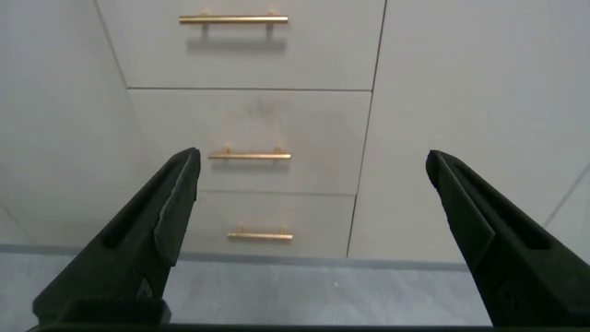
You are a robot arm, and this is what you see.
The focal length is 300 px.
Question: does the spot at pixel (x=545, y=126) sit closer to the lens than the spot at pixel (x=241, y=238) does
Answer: Yes.

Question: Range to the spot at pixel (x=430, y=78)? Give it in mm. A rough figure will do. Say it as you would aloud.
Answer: Four hundred sixty-seven millimetres.

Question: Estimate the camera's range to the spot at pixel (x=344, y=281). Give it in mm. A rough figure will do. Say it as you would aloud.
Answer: Eight hundred eleven millimetres.

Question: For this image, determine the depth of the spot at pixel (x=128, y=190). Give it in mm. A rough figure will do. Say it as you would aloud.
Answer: Six hundred fifty-five millimetres.

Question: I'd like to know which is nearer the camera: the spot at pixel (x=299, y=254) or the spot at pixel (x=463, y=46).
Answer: The spot at pixel (x=463, y=46).

